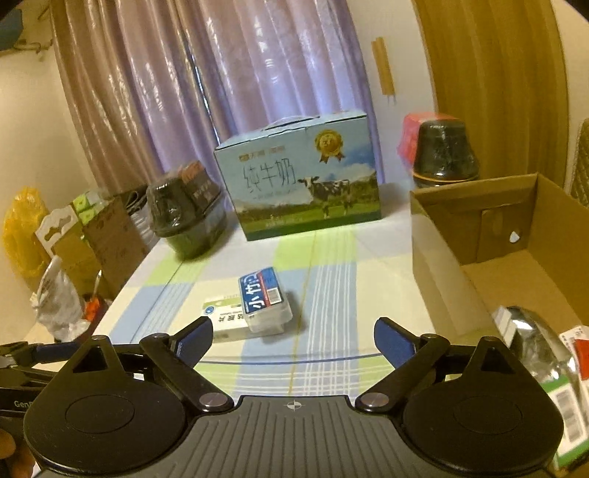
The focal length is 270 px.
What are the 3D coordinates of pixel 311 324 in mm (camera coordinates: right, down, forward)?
(22, 91, 349)

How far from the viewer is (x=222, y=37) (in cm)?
105.1

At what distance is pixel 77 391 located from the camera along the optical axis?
0.047 meters

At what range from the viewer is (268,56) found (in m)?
1.116

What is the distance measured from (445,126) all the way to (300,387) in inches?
17.09

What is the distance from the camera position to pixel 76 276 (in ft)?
3.195

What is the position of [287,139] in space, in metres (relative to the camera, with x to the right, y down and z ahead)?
(-0.012, -0.192, 0.435)

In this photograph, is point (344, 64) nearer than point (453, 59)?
No

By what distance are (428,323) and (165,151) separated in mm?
1581

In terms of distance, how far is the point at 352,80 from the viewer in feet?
3.708

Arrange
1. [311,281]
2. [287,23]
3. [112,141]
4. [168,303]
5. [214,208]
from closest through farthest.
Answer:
[311,281] < [168,303] < [214,208] < [287,23] < [112,141]

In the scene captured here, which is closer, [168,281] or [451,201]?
[451,201]

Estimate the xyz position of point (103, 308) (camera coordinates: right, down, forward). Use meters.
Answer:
(-0.786, 0.225, 0.923)

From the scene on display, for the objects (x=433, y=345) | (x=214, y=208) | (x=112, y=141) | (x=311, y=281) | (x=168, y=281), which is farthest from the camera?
(x=112, y=141)

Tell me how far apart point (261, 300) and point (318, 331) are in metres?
0.082

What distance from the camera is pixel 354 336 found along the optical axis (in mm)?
316

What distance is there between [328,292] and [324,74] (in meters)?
1.195

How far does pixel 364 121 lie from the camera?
0.404 meters

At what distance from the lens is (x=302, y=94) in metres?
1.207

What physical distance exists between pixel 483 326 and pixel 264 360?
0.250 meters

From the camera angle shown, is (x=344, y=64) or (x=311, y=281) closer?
(x=311, y=281)

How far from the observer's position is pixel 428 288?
0.293m

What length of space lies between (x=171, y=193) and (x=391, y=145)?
92.5 cm
